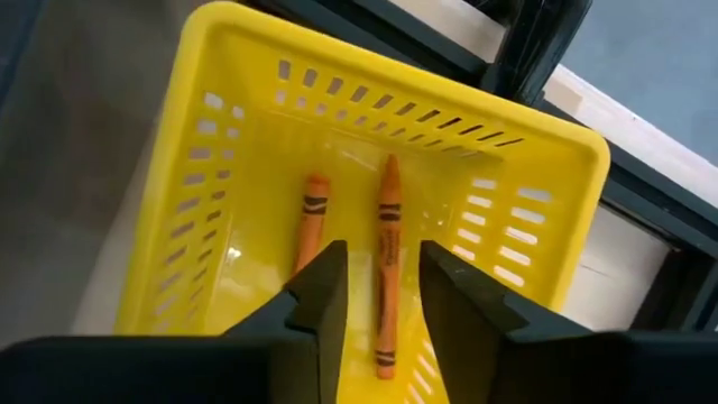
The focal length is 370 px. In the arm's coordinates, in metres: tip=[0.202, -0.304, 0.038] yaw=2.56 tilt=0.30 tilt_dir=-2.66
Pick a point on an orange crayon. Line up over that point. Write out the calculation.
Orange crayon: at (389, 192)
Going straight down, the gripper lands at: (368, 234)
Offset right in the image ≈ 0.007 m
Offset up in the image ≈ 0.018 m
Image right, in the arm's axes = (cos(yaw), sin(yaw)) = (cos(2.56), sin(2.56)) = (-0.836, 0.549)
Image up, in the arm's axes = (-sin(yaw), cos(yaw)) = (-0.549, -0.836)
Move = offset right · image right + offset up · image up = 0.007 · (-0.836, 0.549) + 0.018 · (-0.549, -0.836) = (-0.016, -0.011) m
Target = tip + move = (0.202, -0.304) + (-0.016, -0.011) = (0.186, -0.315) m
Length of the move = √((-0.016)² + (-0.011)²) = 0.019 m
Lined up before the move (within 0.02 m)? 0.019 < 0.02, so yes
